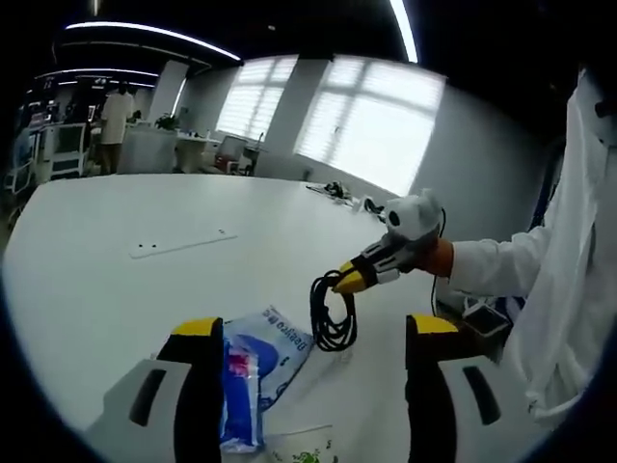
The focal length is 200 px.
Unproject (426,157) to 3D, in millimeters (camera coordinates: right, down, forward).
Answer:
(1286, -824, 1980)

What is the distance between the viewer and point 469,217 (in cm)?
180.1

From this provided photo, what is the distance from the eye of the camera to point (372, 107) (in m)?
2.222

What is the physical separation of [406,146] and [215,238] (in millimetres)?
2349

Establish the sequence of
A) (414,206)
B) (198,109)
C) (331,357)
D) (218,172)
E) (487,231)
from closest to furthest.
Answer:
(414,206), (331,357), (487,231), (218,172), (198,109)

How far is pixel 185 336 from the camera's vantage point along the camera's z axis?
0.237 feet

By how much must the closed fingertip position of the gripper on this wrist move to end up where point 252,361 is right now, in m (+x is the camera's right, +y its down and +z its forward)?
(-0.077, 0.117, 0.086)

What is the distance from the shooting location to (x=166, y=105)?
3.514 m

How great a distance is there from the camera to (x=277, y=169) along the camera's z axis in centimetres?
172.1

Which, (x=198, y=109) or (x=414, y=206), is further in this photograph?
(x=198, y=109)

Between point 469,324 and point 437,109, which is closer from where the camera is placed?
point 469,324

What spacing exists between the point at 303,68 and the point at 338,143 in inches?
61.35

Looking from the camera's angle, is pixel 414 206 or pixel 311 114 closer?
pixel 414 206

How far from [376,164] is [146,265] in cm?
247.6

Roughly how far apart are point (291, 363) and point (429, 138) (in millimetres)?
2499

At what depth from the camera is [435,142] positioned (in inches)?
74.54

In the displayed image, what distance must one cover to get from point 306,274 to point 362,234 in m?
0.524

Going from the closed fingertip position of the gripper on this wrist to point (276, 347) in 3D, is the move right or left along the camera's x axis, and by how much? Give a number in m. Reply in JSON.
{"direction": "left", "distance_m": 0.053}

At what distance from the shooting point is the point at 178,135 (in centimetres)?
250.5

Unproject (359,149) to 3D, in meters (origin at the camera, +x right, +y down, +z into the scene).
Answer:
(0.567, -1.027, 2.414)

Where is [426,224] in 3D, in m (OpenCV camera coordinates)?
(0.153, -0.007, 0.249)

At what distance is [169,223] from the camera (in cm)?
43.5

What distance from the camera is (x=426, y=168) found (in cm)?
200.1

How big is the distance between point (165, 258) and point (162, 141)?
1.322 metres

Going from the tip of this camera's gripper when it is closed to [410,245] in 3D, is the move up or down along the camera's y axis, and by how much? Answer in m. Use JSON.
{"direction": "up", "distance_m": 0.028}

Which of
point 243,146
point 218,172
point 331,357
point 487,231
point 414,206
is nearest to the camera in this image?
point 414,206

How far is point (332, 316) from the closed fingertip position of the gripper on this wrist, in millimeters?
275
